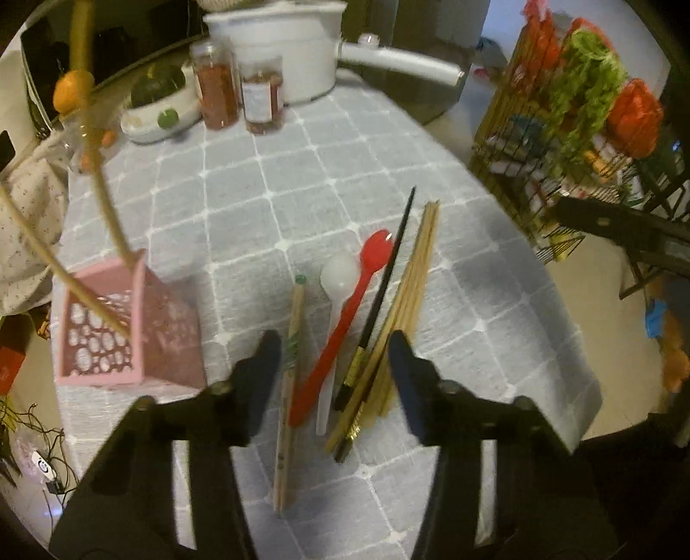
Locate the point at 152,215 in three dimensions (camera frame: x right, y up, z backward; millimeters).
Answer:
(-214, 66, -256)

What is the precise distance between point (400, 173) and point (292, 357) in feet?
0.812

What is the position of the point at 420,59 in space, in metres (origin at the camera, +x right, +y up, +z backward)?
(0.139, 0.338, -0.304)

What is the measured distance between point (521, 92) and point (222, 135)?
545 millimetres

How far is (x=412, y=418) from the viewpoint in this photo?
0.075 m

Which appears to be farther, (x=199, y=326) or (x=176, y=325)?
(x=199, y=326)

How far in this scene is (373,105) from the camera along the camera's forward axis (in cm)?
38.5

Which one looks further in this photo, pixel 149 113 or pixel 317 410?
pixel 149 113

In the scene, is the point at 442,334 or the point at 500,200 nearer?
the point at 442,334

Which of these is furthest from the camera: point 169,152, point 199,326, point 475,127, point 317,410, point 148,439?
point 475,127

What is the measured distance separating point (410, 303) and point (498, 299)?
10.0 cm

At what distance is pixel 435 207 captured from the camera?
0.913 ft

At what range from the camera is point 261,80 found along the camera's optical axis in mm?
258

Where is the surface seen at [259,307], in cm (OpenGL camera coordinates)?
(-6.2, -3.0, -21.7)

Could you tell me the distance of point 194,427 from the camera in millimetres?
59

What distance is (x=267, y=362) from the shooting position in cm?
9.9

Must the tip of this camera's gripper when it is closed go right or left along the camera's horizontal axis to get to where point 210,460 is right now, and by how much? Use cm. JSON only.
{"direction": "left", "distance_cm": 3.0}

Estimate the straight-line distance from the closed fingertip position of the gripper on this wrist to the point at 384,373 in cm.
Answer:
8.3

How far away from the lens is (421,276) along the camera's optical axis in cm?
23.5

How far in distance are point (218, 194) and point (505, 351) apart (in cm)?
34.1

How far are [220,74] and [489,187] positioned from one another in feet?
1.891

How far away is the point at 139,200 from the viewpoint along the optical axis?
0.871ft

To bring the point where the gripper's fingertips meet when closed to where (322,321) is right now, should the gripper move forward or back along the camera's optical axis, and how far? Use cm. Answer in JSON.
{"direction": "forward", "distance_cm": 8.4}

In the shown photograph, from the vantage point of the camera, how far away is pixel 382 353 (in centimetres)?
19.9

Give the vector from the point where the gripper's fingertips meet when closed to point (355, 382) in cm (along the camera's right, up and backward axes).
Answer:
(1.7, -5.0, -5.8)

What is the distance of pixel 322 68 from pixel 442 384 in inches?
17.53

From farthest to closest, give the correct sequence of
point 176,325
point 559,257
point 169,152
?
point 559,257 → point 169,152 → point 176,325
